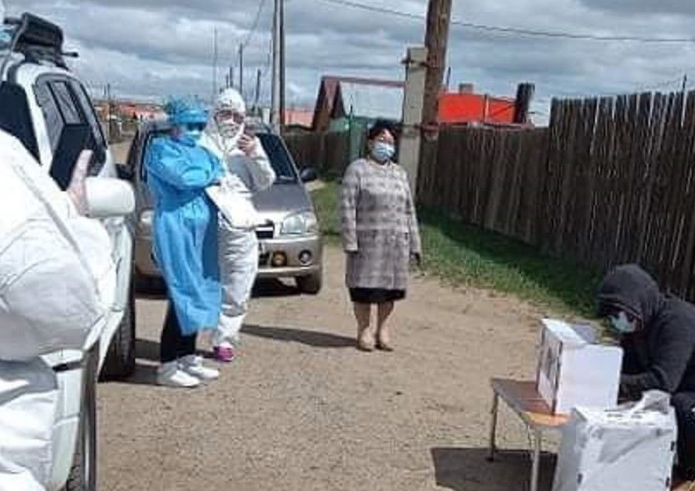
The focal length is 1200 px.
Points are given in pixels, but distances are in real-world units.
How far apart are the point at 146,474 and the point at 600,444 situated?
2066mm

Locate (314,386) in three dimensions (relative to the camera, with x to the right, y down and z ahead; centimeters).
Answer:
(-20, 87, 741)

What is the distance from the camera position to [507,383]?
595 cm

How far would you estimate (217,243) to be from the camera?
288 inches

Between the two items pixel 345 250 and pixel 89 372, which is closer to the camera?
pixel 89 372

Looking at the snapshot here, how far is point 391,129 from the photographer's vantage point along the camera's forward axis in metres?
8.75

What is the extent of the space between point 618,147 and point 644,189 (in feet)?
3.47

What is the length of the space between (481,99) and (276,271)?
45.3m

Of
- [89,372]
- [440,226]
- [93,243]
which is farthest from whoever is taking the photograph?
[440,226]

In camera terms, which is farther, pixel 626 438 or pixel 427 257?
pixel 427 257

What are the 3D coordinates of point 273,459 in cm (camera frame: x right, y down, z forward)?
(-36, 104, 582)

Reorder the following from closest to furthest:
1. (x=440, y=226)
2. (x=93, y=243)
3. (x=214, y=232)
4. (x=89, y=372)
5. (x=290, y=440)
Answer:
(x=93, y=243), (x=89, y=372), (x=290, y=440), (x=214, y=232), (x=440, y=226)

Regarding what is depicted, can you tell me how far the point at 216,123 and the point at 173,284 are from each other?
5.16 feet

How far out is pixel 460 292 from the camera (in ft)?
39.4

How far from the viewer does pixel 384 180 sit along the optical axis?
27.7 ft

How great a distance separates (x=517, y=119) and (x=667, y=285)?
3001 centimetres

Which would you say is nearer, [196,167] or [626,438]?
[626,438]

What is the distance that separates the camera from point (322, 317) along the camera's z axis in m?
10.1

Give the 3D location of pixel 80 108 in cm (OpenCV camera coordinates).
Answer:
(-131, -67, 589)

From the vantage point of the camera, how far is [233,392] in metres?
7.15

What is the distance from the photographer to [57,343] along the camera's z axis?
2.09m

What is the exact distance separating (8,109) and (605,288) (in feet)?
8.60

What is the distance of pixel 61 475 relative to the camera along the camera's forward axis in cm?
363
